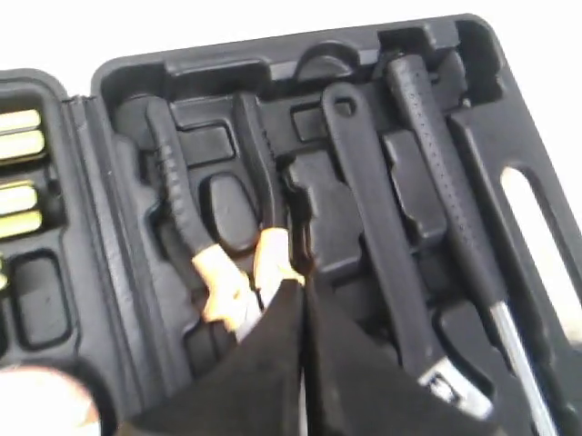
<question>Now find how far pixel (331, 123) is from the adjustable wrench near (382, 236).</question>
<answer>0.057 meters.</answer>
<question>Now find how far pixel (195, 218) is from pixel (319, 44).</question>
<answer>0.104 meters.</answer>
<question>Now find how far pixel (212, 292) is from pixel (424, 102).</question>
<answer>0.140 meters.</answer>
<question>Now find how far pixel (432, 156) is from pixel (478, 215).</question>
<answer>0.037 meters.</answer>
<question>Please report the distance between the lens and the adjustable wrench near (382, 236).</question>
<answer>0.202 meters.</answer>
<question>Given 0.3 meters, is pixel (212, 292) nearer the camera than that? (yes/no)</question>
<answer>Yes.</answer>
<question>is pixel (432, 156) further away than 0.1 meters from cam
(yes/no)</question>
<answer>Yes.</answer>
